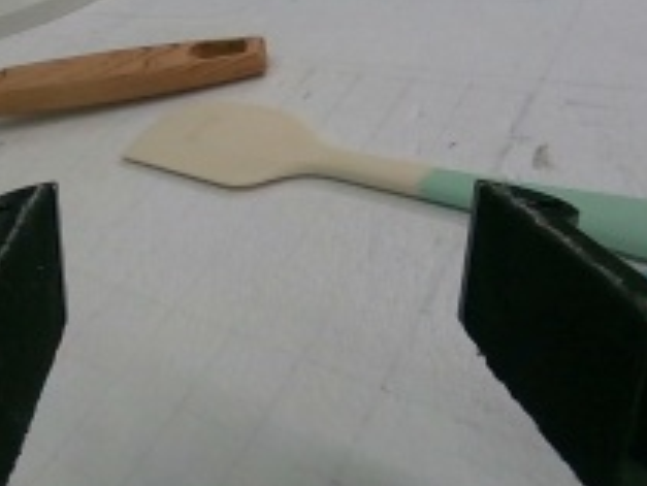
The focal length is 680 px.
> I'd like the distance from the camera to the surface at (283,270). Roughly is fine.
18 cm.
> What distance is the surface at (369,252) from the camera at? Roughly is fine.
18 cm.
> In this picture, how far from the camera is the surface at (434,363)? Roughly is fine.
16 cm.
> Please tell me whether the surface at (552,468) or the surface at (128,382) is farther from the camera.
The surface at (128,382).
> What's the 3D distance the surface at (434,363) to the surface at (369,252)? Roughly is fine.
4 cm.
